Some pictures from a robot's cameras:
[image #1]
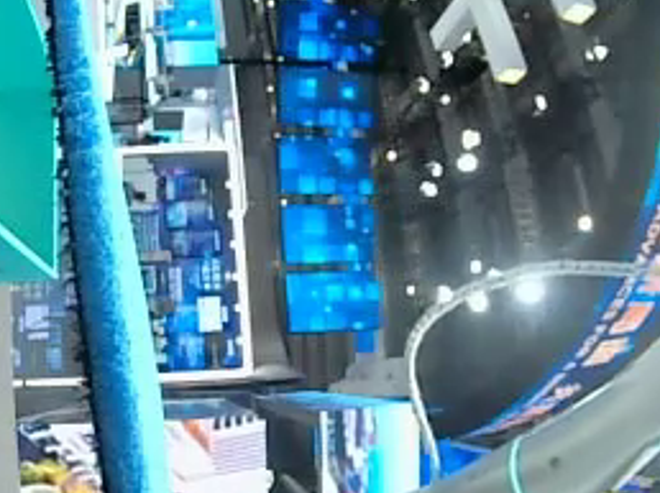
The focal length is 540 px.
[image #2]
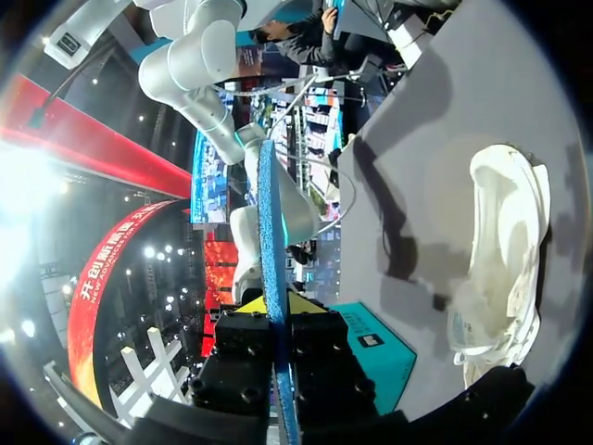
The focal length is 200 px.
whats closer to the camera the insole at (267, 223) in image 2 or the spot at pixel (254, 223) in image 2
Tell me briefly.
It's the insole at (267, 223) in image 2.
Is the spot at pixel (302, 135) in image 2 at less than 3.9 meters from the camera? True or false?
True.
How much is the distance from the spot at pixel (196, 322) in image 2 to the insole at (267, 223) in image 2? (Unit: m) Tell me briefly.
7.27 meters or so.
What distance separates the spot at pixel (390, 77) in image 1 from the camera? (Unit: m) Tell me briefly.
The camera is 7.36 meters from the spot at pixel (390, 77) in image 1.
